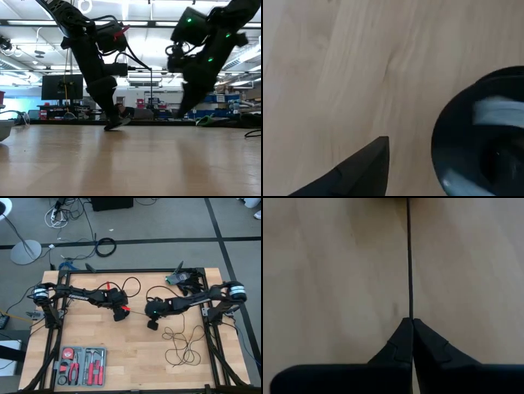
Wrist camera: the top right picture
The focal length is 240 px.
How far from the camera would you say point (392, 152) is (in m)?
0.136

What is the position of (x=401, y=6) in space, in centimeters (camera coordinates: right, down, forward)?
(0.5, -5.3, 14.3)

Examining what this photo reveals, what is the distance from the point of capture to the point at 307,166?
0.150 m

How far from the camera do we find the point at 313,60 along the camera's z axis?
0.157 meters

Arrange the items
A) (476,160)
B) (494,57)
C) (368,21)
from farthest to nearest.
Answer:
(368,21) → (494,57) → (476,160)

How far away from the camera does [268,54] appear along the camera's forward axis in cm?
16.7

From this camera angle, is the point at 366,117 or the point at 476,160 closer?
the point at 476,160

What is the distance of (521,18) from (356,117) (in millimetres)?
106

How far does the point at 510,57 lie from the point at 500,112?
40mm

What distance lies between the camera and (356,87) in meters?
0.146

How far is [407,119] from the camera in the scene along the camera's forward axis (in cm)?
13.5

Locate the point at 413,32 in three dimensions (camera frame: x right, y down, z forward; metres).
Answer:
(0.012, -0.037, 0.140)

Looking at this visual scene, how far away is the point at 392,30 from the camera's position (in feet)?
0.471

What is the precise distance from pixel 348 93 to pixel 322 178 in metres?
0.082

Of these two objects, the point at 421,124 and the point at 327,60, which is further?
the point at 327,60

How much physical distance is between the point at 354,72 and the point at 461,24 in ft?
0.220

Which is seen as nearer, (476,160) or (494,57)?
(476,160)

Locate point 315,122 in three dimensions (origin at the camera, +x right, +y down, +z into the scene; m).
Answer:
(-0.047, 0.015, 0.152)

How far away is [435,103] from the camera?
132 millimetres

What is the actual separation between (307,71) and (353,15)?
44 mm

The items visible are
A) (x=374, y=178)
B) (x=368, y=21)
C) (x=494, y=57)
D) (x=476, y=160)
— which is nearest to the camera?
(x=374, y=178)

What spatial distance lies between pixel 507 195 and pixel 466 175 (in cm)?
2.2

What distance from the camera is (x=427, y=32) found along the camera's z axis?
0.449ft
